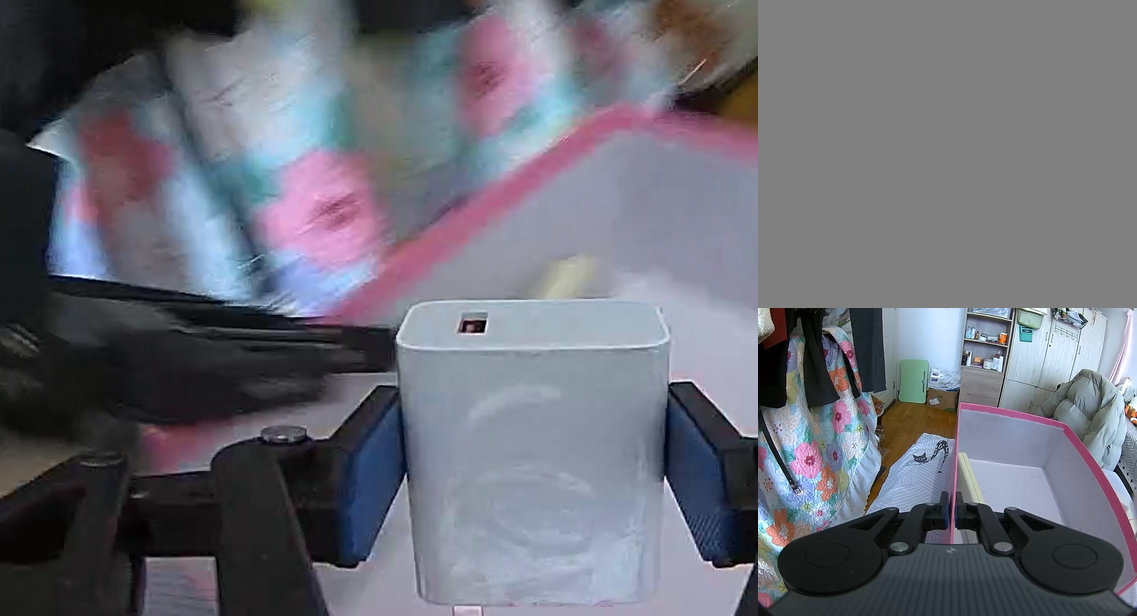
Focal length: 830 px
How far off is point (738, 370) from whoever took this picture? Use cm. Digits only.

38.3

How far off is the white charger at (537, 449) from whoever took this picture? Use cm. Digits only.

12.3

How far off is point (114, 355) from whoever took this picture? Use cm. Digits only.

24.3

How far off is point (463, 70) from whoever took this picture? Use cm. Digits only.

109.6

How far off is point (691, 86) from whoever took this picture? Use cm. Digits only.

161.2

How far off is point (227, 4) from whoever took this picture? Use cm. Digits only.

72.1

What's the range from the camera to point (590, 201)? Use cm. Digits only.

40.6

